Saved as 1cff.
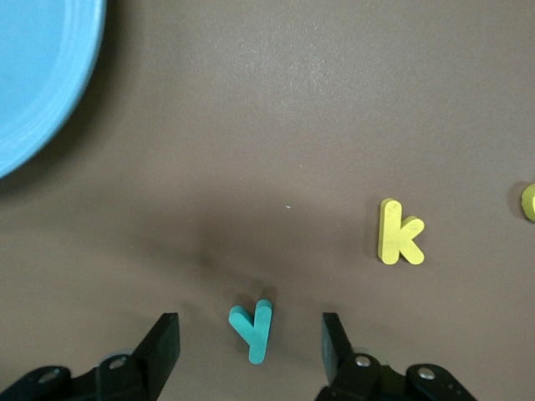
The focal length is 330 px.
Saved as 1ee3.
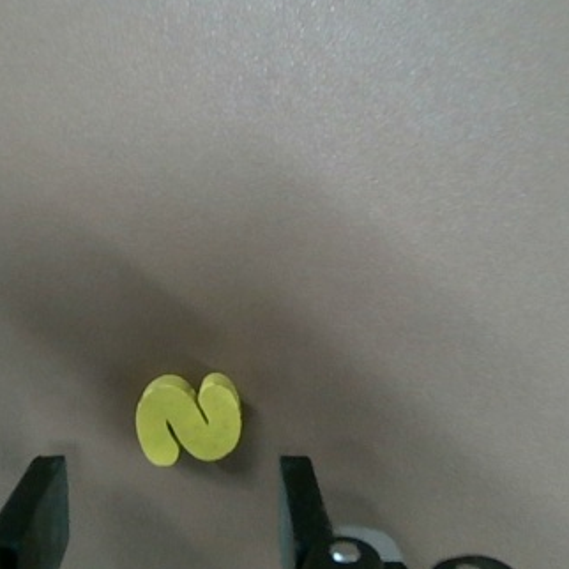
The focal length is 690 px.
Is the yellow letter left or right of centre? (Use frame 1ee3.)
left
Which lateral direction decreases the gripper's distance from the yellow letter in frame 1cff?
right
